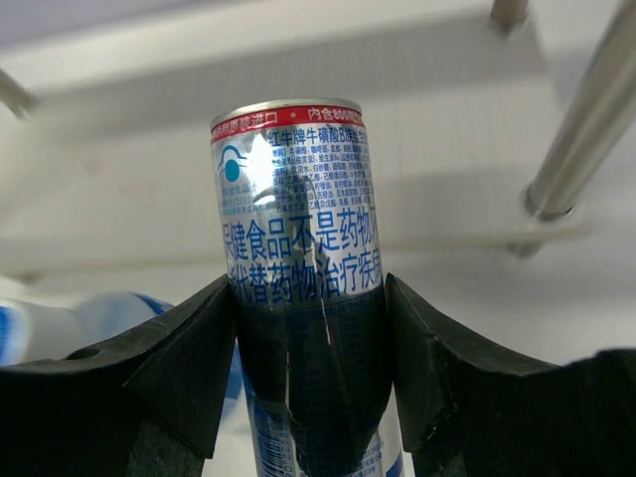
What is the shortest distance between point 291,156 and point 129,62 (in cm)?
48.8

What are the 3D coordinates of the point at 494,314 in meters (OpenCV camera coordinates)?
(0.119, 0.055, 0.275)

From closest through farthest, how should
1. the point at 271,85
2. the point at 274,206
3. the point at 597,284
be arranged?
the point at 274,206
the point at 597,284
the point at 271,85

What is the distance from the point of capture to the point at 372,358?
116mm

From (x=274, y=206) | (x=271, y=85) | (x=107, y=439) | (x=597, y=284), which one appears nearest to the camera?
(x=107, y=439)

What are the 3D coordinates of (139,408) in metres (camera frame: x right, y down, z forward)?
(-0.033, 0.030, 0.068)

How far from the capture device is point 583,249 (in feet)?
0.914

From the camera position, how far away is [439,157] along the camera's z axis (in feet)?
0.852

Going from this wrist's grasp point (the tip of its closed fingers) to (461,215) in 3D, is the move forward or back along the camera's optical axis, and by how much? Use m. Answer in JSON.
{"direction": "forward", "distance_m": 0.093}

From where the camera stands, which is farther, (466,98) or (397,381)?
(466,98)

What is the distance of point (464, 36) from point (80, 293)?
0.401 meters

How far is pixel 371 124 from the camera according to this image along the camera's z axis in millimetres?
282

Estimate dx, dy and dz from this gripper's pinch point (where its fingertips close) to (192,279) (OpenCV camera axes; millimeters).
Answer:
(-112, 19, 194)

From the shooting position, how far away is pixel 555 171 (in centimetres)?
19.1

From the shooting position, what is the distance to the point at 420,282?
0.972ft

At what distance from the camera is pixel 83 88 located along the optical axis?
37.8cm

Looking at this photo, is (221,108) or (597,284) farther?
(221,108)

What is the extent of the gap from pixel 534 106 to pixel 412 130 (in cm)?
8.0

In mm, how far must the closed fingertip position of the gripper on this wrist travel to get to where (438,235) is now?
120

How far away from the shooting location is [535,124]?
25.2 cm

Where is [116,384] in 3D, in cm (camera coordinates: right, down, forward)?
(-3.3, 2.3, 6.1)

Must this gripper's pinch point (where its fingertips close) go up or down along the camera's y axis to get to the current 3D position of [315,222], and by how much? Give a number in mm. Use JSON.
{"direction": "up", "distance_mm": 22}

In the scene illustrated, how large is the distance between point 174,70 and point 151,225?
0.158 meters

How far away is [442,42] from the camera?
0.297 metres

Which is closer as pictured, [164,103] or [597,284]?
[597,284]

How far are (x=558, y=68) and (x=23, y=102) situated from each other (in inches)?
20.10

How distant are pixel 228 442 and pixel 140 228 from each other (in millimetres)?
172
